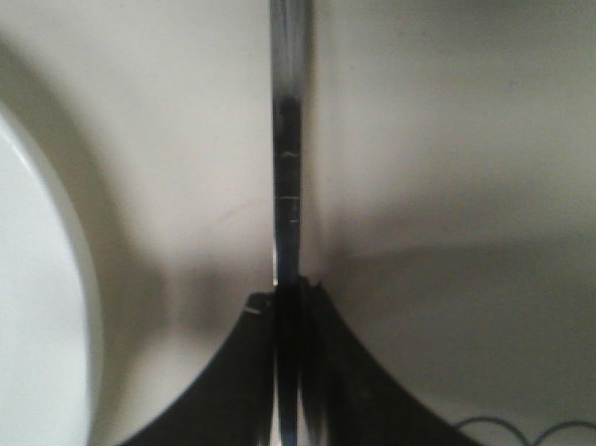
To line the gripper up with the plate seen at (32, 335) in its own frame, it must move 17 mm down.
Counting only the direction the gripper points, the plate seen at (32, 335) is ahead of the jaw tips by 20 mm.
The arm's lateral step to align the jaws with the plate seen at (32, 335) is 74 mm left.
